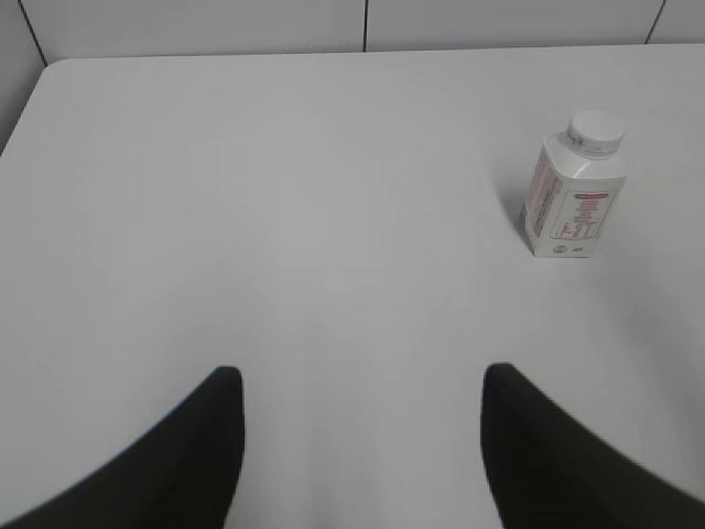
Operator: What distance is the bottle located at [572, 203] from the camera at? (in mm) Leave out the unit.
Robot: 398
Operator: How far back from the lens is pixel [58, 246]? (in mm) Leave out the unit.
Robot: 465
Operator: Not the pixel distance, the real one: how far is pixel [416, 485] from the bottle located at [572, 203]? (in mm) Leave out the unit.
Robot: 225
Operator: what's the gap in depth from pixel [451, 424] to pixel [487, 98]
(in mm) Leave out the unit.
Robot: 250
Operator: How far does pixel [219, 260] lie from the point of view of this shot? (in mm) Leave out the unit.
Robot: 450
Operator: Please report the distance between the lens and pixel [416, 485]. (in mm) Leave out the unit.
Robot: 325
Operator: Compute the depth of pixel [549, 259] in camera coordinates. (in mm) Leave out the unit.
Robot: 442
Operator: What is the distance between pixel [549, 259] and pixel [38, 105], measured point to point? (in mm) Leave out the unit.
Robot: 563
